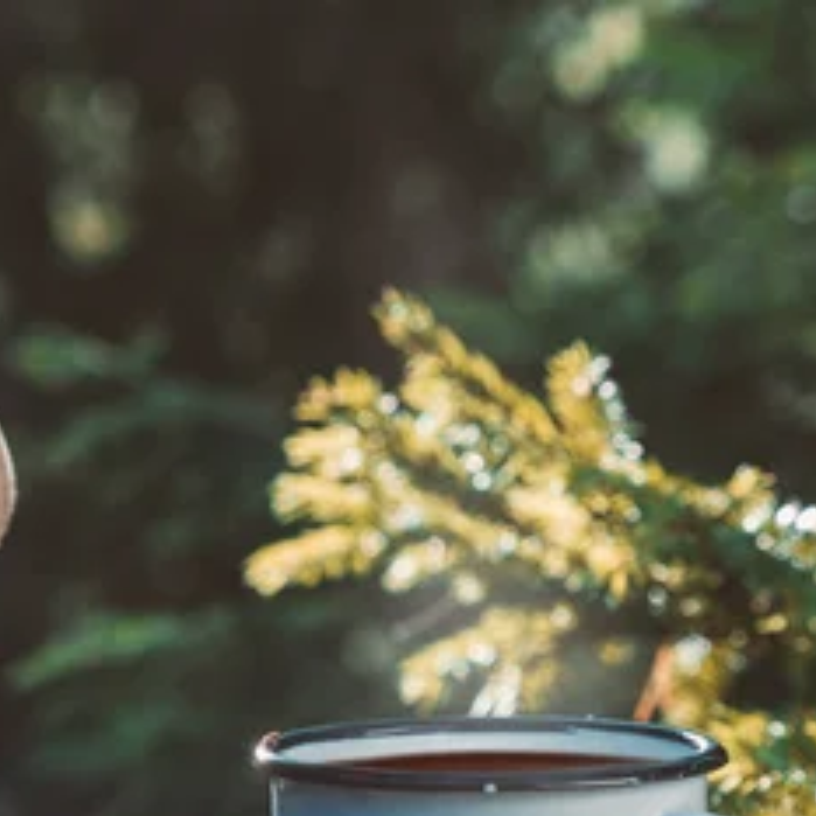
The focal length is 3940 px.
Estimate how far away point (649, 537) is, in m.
0.890
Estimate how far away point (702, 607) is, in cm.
93.4
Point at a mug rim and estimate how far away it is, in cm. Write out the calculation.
Pixel: (488, 726)
Edge pixels: (257, 754), (726, 754)
Span in the image = 726 - 257 = 469 px
True span ~ 8.6 cm
Distance from the camera = focal length * true span / span in the image = 3940 * 8.6 / 469 = 72.2 cm
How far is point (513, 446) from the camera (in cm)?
93.8
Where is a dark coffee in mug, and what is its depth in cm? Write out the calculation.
Pixel: (499, 761)
Edge pixels: (351, 765), (660, 761)
Span in the image = sqrt((660 - 351)**2 + (765 - 761)**2) = 309 px
True span ~ 5.9 cm
Distance from the camera = focal length * true span / span in the image = 3940 * 5.9 / 309 = 75.2 cm
